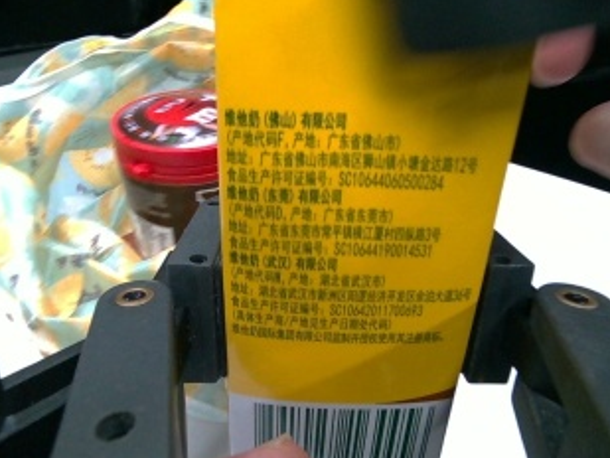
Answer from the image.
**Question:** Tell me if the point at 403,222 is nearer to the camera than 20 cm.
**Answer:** yes

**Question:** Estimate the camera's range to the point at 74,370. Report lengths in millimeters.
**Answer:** 71 mm

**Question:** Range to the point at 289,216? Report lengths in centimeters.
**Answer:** 7.0 cm

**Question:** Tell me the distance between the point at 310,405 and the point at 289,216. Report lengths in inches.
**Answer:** 1.6 in

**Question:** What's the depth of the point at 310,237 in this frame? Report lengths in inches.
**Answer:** 2.8 in

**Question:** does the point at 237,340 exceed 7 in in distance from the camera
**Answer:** no

